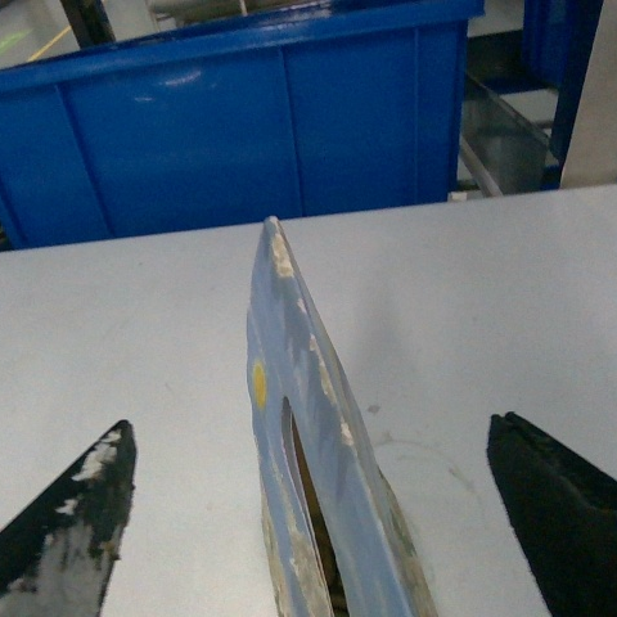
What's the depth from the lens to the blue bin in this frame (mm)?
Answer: The depth is 427 millimetres.
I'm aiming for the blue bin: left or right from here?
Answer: Left for the blue bin.
